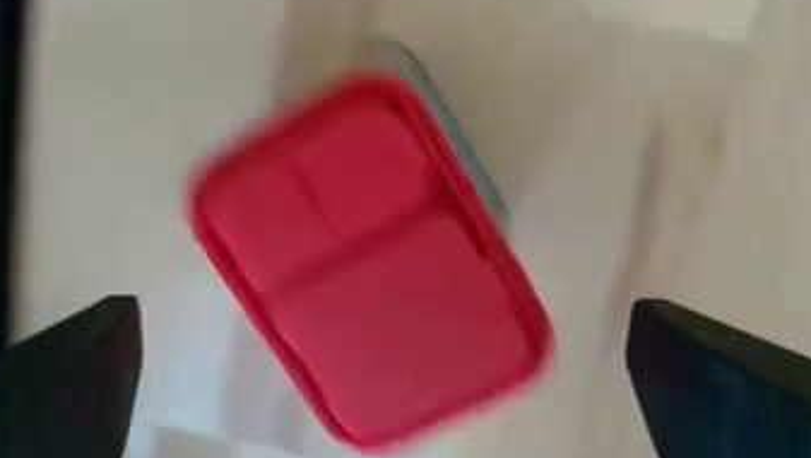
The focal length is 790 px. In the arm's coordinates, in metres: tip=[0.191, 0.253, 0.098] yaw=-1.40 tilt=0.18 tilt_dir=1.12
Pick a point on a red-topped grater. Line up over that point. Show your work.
Red-topped grater: at (371, 261)
Where the gripper would land: (403, 264)
Error right in the image ≈ -0.006 m
Error up in the image ≈ 0.000 m
Image right, in the arm's axes = (cos(yaw), sin(yaw)) = (cos(-1.40), sin(-1.40)) = (0.170, -0.985)
Image up, in the arm's axes = (-sin(yaw), cos(yaw)) = (0.985, 0.170)
Move = error right × image right + error up × image up = -0.006 × (0.170, -0.985) + 0.000 × (0.985, 0.170) = (-0.001, 0.006) m
New position = tip + move = (0.191, 0.253) + (-0.001, 0.006) = (0.190, 0.259) m
Length of the move = √((-0.001)² + 0.006²) = 0.006 m
Lined up already (within 0.02 m)? 0.006 < 0.02, so yes
